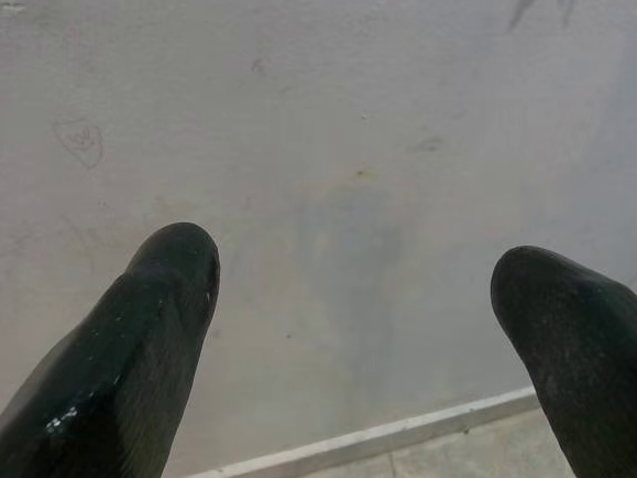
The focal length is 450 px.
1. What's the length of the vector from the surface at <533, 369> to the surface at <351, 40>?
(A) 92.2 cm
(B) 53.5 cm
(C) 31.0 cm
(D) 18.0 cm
(C) 31.0 cm
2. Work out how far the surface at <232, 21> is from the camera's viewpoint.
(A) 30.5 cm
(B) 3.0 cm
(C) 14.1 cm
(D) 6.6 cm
(A) 30.5 cm
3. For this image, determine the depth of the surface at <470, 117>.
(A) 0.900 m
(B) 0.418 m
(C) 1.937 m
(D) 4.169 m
(B) 0.418 m
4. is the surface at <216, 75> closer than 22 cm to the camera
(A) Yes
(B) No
(B) No
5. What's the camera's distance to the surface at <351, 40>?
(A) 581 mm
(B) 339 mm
(B) 339 mm
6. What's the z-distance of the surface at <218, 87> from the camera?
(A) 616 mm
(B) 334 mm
(B) 334 mm
